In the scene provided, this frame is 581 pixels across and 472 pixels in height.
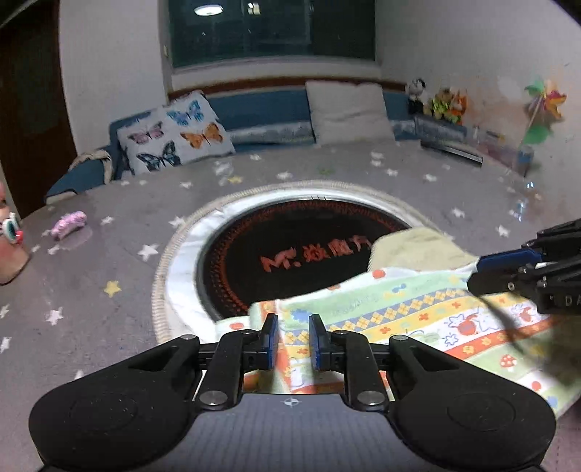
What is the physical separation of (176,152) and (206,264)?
4.390 feet

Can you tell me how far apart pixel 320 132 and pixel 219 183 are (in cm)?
153.2

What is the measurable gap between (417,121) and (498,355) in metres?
2.241

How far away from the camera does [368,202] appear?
35.0cm

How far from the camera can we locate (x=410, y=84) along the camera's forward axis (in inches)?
74.32

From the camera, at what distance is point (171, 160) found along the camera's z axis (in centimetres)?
130.7

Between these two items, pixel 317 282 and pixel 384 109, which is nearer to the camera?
pixel 317 282

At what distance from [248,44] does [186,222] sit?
258.4cm

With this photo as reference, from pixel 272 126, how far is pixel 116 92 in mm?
1200

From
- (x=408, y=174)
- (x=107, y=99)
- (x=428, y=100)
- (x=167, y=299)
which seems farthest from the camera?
(x=428, y=100)

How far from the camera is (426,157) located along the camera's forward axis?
512mm

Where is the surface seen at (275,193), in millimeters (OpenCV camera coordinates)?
(-25, -86, 368)

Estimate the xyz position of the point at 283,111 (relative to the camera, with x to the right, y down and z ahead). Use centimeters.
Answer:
(-7.1, -99.9, 168.1)

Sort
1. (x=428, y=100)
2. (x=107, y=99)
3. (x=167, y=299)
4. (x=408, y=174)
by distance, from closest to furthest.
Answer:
(x=167, y=299) → (x=408, y=174) → (x=107, y=99) → (x=428, y=100)

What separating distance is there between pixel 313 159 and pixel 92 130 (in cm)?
192.7

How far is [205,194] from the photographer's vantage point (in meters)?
0.377

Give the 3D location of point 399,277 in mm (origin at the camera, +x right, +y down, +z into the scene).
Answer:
(82, 17, 198)

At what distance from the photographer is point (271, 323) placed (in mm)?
133

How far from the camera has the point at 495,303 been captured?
0.171m

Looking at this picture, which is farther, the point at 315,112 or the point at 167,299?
the point at 315,112

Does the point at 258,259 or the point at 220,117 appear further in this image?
the point at 220,117

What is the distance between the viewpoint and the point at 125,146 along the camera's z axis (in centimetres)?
128.4

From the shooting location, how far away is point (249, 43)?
1964mm
